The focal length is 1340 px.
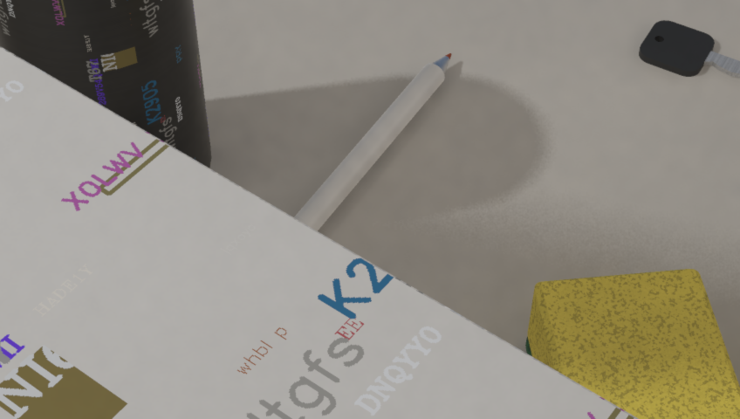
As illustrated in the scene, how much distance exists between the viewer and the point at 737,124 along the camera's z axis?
21.71 inches

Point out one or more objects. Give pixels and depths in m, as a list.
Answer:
- pen [373,145]: 0.529 m

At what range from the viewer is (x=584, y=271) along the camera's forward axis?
0.499 meters

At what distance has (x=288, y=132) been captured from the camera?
54.7 centimetres

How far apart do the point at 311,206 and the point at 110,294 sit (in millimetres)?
283

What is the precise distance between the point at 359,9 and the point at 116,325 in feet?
1.296

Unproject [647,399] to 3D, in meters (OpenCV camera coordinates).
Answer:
(0.087, 0.059, 0.419)

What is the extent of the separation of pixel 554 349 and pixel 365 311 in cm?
21.9

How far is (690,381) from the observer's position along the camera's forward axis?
42.3 cm

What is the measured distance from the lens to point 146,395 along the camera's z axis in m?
0.212

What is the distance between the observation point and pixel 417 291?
0.226 meters

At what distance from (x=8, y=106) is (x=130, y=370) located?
0.068m

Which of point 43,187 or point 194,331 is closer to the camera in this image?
point 194,331

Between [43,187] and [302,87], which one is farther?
[302,87]

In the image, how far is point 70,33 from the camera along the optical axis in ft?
1.422

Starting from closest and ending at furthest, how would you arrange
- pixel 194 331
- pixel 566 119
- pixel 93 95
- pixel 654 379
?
pixel 194 331, pixel 654 379, pixel 93 95, pixel 566 119

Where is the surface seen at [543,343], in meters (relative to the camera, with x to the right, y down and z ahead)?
(0.057, 0.044, 0.443)

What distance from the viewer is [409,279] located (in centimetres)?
49.6
